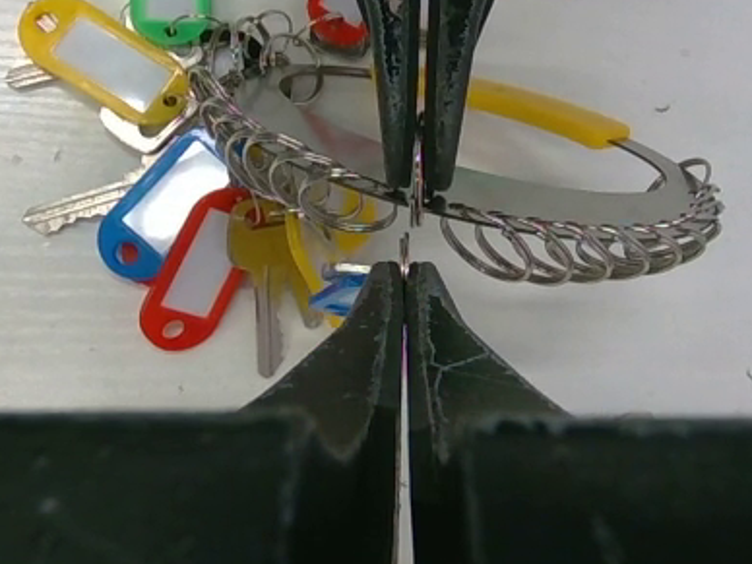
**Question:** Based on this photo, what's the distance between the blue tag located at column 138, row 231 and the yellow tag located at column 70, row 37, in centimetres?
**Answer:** about 5.8 centimetres

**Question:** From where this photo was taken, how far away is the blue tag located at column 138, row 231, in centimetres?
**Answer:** about 20.4 centimetres

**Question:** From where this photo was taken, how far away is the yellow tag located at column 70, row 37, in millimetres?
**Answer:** about 210 millimetres

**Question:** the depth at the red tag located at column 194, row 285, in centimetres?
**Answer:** about 20.8 centimetres

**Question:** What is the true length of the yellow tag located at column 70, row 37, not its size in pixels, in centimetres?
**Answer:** about 4.9 centimetres

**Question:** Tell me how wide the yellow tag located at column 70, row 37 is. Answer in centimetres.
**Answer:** about 2.2 centimetres

